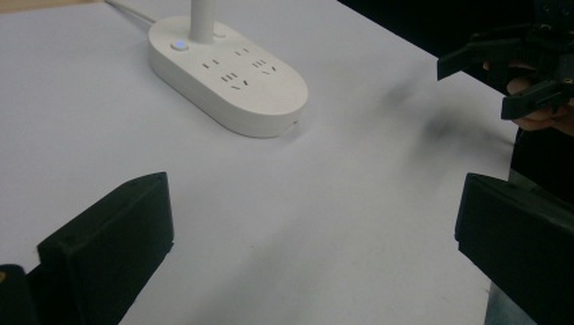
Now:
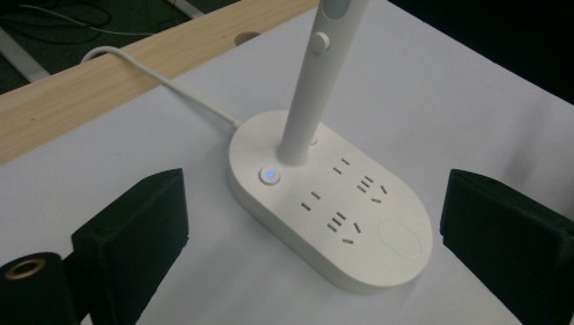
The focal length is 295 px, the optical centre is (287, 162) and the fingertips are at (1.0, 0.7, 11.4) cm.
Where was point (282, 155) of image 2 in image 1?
[191, 36]
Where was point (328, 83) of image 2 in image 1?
out of view
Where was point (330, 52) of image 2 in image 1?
out of view
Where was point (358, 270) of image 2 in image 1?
[240, 102]
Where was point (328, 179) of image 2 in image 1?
[228, 56]
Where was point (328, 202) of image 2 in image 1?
[225, 66]
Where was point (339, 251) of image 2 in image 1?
[227, 91]
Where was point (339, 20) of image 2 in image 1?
out of view
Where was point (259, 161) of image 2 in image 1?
[173, 38]
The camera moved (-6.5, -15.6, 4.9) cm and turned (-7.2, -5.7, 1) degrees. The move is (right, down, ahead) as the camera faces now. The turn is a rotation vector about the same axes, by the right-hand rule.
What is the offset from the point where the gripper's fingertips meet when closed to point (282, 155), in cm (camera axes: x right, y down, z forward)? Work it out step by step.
Same point in image 1: (191, 36)
Lens distortion: small
Corrected for the turn = (191, 36) rotated by (7.2, 5.7, -1) degrees = (215, -5)
Parallax in y = -5 - 155 = -160 px
Pixels from centre = -5 - 162 = -167 px
Depth = (focal length * move down - pixels from centre * move ahead) / parallax = (295 * (-15.6) - (-167) * 4.9) / (-160) = (-4602 - (-818.3)) / (-160) = -3783.7 / (-160) = 23.6 cm
Right of the camera = (x - centre x) * depth / focal length = (282 - 287) * 23.6 / 295 = -0.4 cm
Down from the camera = (y - centre y) * depth / focal length = (155 - 162) * 23.6 / 295 = -0.6 cm
From the fingertips = (right, down, depth) - fingertips = (-0.4, -0.6, 23.6) - (1.0, 0.7, 11.4) = (-1.4, -1.3, 12.2) cm
Between the fingers? no
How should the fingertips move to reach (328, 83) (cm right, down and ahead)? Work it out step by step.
Same point in image 1: out of view, so can't triangulate
Estimated depth ≈ 16.6 cm
Right of the camera = (x - centre x) * depth / focal length = (328 - 287) * 16.6 / 295 = 2.3 cm
Down from the camera = (y - centre y) * depth / focal length = (83 - 162) * 16.6 / 295 = -4.4 cm
From the fingertips = (right, down, depth) - fingertips = (2.3, -4.4, 16.6) - (1.0, 0.7, 11.4) = (1.3, -5.1, 5.2) cm
Between the fingers? no
